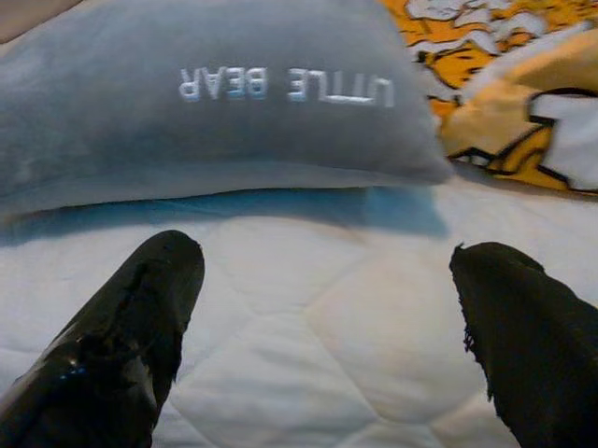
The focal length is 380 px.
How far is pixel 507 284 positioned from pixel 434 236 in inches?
9.15

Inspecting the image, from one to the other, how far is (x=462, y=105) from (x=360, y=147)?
12.5 cm

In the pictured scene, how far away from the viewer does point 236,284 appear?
0.29 meters

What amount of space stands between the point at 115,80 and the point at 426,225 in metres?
0.26

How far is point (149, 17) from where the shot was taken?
0.912 ft

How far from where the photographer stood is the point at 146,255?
0.08 meters

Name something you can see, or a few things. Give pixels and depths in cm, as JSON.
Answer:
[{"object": "lettering", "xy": [298, 85], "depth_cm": 25.6}]

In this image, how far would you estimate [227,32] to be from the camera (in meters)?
0.27

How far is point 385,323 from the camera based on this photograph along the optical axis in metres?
0.27

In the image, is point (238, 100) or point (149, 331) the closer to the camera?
point (149, 331)

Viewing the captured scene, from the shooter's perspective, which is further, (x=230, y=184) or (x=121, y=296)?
(x=230, y=184)

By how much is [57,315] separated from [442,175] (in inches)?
12.40

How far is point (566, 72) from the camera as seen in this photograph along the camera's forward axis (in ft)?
0.99

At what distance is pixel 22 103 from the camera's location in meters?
0.27

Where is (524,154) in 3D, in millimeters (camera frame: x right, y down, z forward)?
(187, -55, 309)

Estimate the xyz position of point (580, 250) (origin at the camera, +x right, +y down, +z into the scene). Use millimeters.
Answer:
(212, 22, 281)

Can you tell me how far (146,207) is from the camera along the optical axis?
35.1cm
